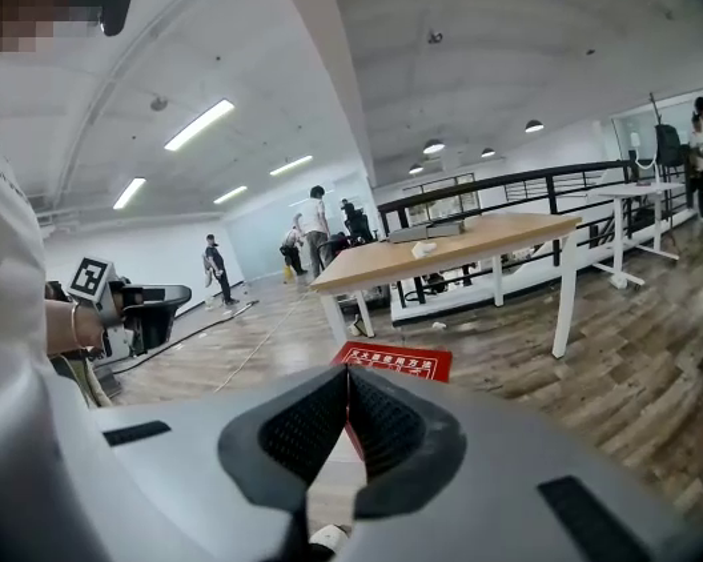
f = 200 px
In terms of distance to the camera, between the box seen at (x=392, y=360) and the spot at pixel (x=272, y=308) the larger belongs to the spot at pixel (x=272, y=308).
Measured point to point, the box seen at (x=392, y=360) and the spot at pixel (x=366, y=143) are 3.39m apart.
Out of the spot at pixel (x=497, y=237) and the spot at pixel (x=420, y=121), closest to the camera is the spot at pixel (x=497, y=237).
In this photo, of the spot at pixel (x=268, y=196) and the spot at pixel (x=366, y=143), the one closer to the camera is the spot at pixel (x=366, y=143).
